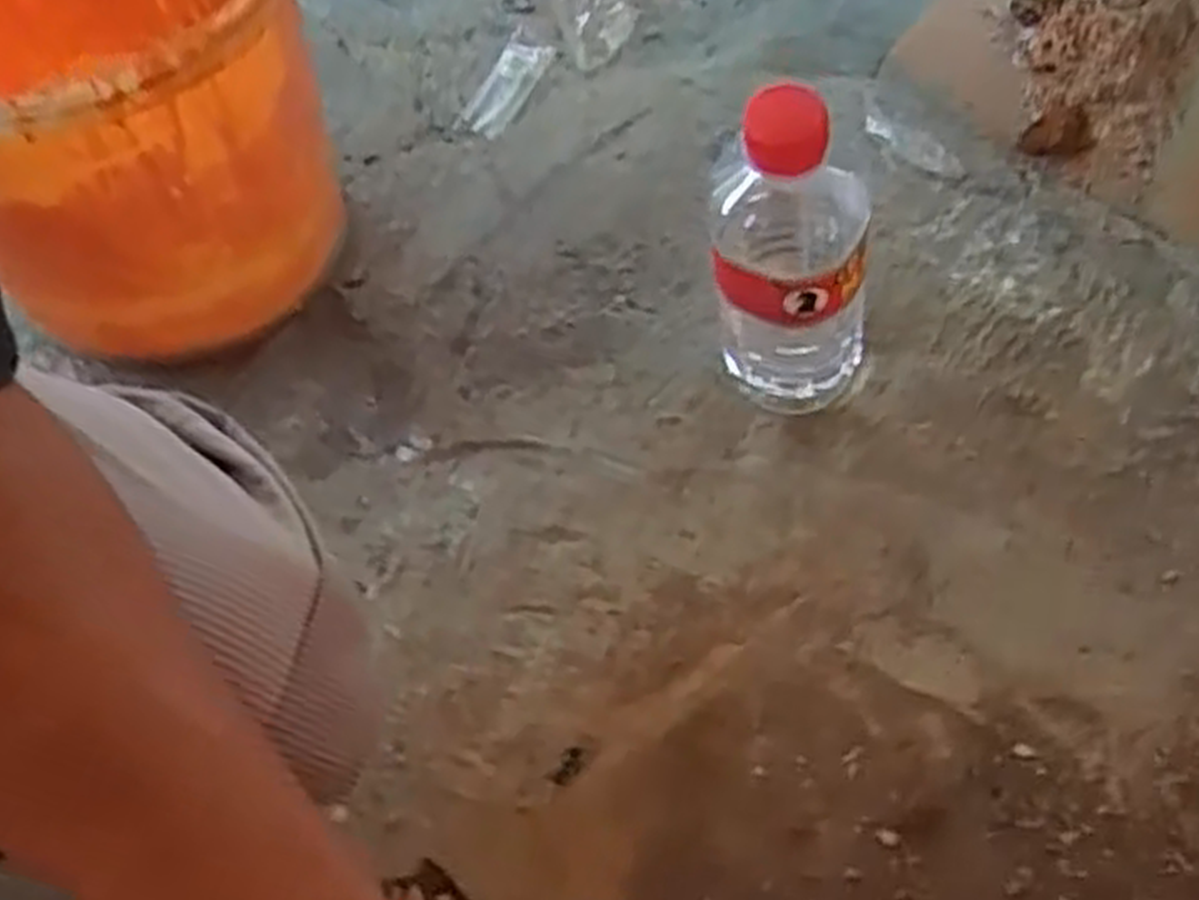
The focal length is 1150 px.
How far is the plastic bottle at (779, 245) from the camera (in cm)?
50.7
